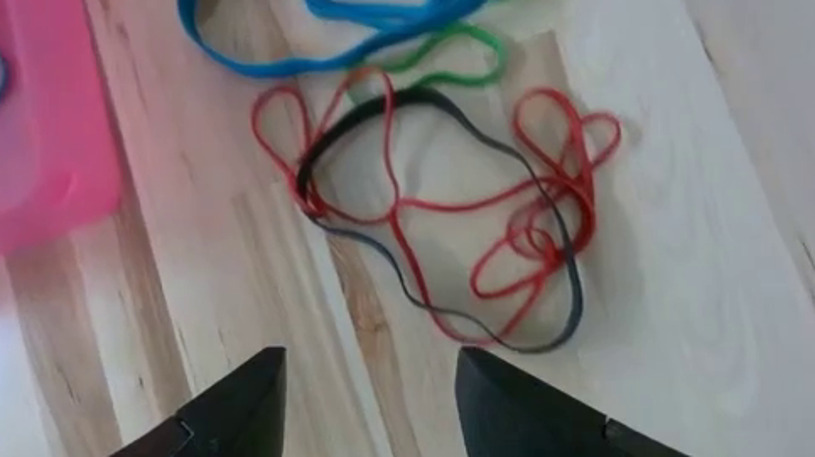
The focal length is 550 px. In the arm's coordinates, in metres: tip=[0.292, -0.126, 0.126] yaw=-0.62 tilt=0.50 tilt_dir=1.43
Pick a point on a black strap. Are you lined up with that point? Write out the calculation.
Black strap: at (417, 96)
Where the gripper would land: (433, 352)
Gap right in the picture ≈ -0.003 m
Gap up in the picture ≈ 0.115 m
Picture right, in the arm's axes = (cos(yaw), sin(yaw)) = (cos(-0.62), sin(-0.62)) = (0.814, -0.581)
Picture up, in the arm's axes = (-sin(yaw), cos(yaw)) = (0.581, 0.814)
Move = gap right × picture right + gap up × picture up = -0.003 × (0.814, -0.581) + 0.115 × (0.581, 0.814) = (0.064, 0.095) m
Goal = tip + move = (0.292, -0.126) + (0.064, 0.095) = (0.356, -0.031) m
Length of the move = √(0.064² + 0.095²) = 0.115 m
Lined up (within 0.02 m)? 0.115 ≥ 0.02, so no
